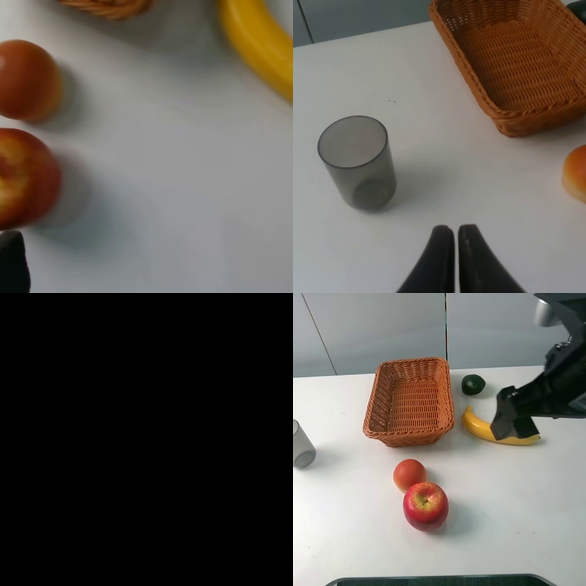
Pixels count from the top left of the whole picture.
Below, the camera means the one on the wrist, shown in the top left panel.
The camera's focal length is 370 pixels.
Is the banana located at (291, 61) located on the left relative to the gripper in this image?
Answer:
Nope
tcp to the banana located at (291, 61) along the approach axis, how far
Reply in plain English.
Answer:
Along where the gripper points, the separation between its tips and the banana located at (291, 61) is 0.193 meters.
